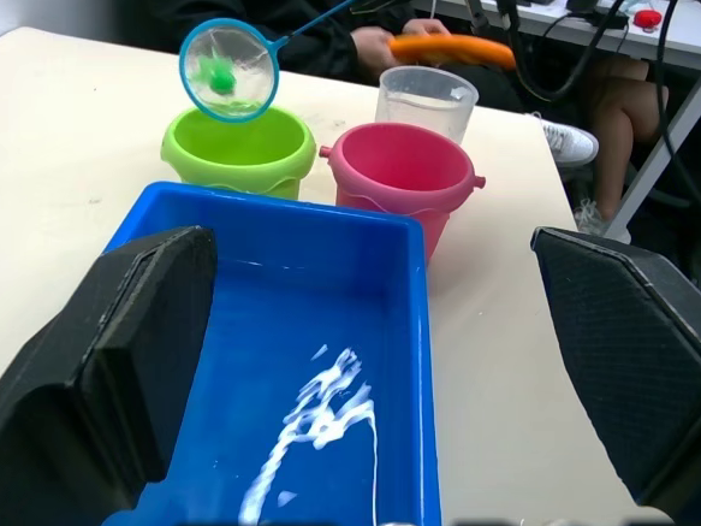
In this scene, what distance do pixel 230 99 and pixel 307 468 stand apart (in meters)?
0.261

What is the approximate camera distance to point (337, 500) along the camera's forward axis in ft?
0.783

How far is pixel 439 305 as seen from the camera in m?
0.364

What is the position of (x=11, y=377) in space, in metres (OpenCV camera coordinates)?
(-0.041, 0.014, 0.055)

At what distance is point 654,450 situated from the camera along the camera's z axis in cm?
6.5

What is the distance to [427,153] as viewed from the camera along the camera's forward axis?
0.385 m

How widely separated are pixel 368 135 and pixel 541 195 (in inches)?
9.45

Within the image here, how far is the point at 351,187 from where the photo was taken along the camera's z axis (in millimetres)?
327

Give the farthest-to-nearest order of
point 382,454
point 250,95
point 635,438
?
point 250,95 > point 382,454 > point 635,438

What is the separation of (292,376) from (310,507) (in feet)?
0.253

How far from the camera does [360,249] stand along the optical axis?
32.2 cm

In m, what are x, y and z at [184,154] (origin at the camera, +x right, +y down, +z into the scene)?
(-0.116, -0.075, 0.325)

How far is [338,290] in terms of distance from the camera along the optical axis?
0.345 m

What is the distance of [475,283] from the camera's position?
391mm

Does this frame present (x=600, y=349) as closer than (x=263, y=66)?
Yes

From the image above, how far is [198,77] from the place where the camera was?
334 millimetres

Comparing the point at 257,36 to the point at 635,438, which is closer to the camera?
the point at 635,438

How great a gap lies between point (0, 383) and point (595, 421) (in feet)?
0.288

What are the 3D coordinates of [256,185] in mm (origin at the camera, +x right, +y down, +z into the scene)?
(-65, -53, 327)

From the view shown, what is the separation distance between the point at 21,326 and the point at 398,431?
0.252m

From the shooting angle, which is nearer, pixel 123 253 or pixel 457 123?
pixel 123 253

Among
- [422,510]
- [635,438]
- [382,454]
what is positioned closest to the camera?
[635,438]

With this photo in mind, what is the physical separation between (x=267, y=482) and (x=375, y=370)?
3.68 inches
